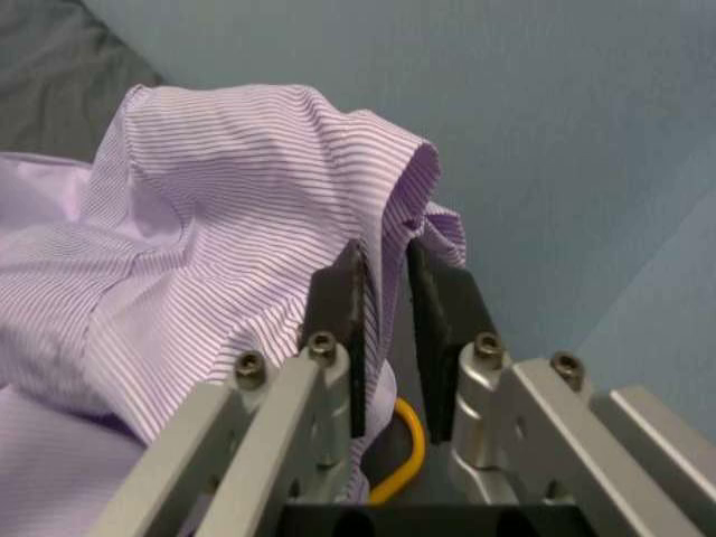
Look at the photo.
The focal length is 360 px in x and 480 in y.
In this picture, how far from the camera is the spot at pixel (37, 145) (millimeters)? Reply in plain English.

The z-distance from the camera to the spot at pixel (37, 145) is 412mm.

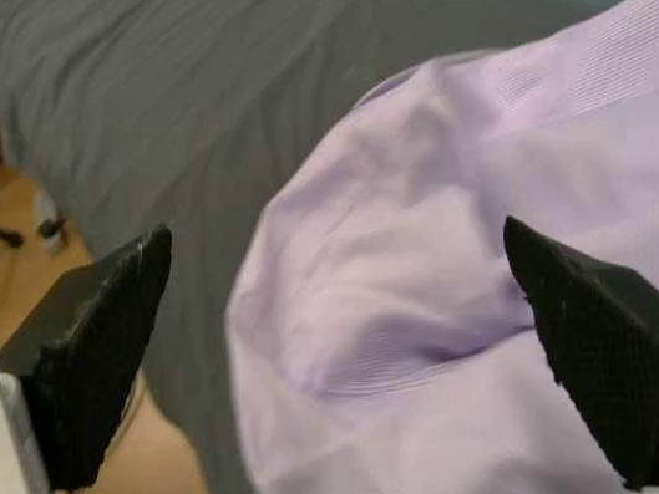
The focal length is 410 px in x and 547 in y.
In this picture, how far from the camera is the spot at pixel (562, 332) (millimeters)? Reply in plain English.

The z-distance from the camera to the spot at pixel (562, 332) is 103mm.

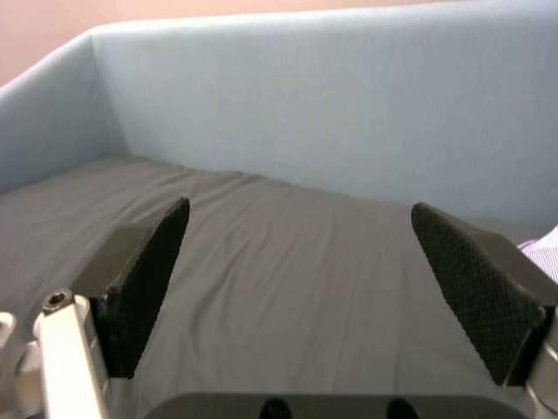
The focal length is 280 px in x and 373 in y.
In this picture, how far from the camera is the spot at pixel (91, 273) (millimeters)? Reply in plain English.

The z-distance from the camera to the spot at pixel (91, 273) is 82mm.

